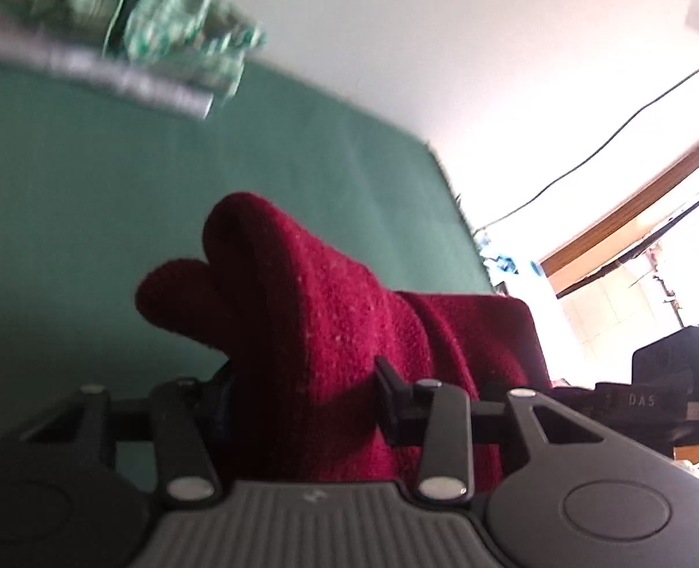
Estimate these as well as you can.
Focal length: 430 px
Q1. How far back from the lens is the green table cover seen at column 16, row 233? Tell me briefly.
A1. Depth: 20.8 cm.

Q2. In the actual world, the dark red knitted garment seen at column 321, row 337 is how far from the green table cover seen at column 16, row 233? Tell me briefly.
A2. About 22.4 cm apart.

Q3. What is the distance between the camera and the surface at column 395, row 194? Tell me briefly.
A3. 58.6 cm from the camera.

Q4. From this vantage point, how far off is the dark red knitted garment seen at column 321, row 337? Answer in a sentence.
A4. The dark red knitted garment seen at column 321, row 337 sits about 11.3 cm away.

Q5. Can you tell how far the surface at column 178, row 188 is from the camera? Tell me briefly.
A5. About 32.2 cm.

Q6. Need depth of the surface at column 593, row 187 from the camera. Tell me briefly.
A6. Roughly 112.1 cm.

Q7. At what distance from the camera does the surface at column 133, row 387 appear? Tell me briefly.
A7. 22.3 cm or so.

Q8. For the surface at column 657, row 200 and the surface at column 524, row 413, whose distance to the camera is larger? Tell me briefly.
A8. The surface at column 657, row 200.

